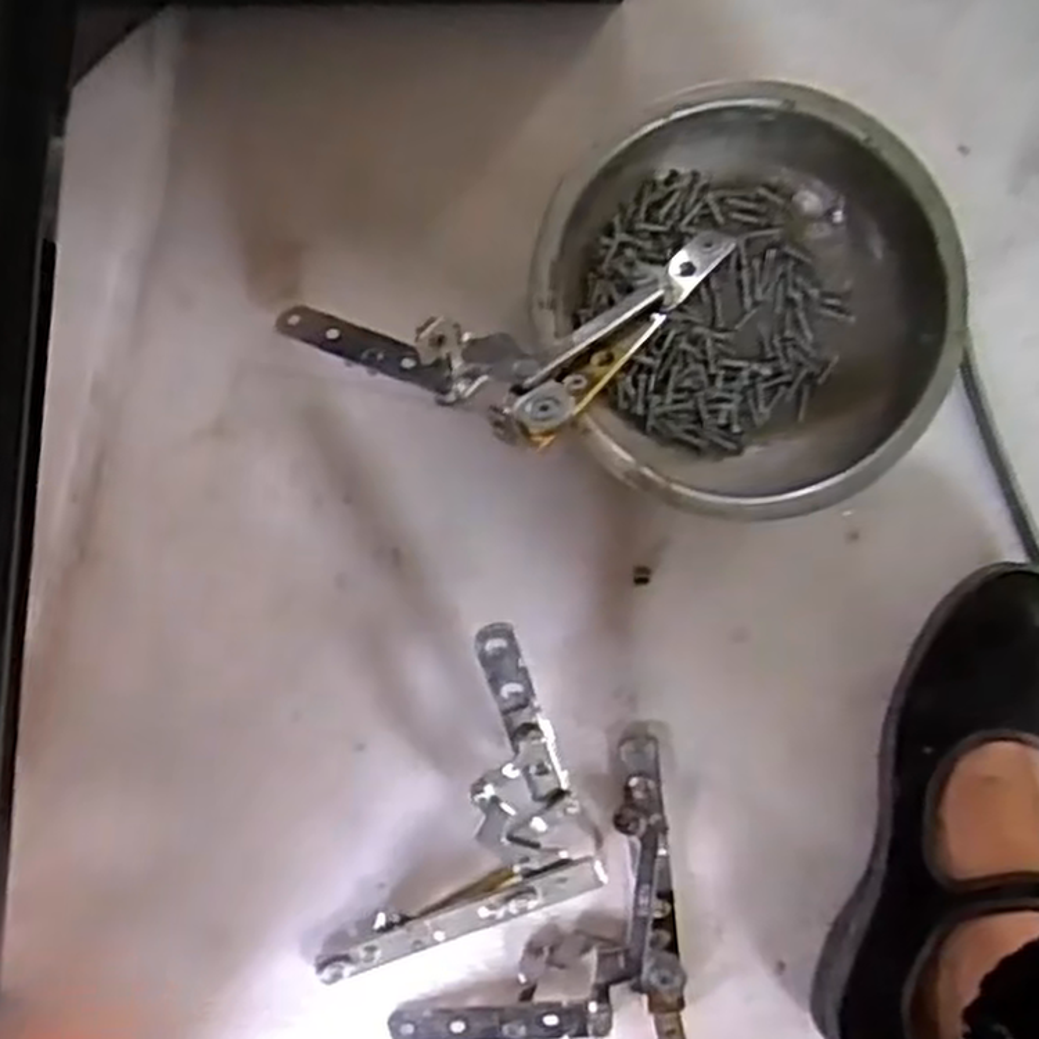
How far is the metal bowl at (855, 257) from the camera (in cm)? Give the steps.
Opposite edges: (530, 299), (967, 299)
Physical span ~ 19.3 cm
Apparent span = 967 - 530 = 437 px
Focal length ~ 1110 px
Distance = focal length * physical span / apparent span = 1110 * 19.3 / 437 = 49.0 cm
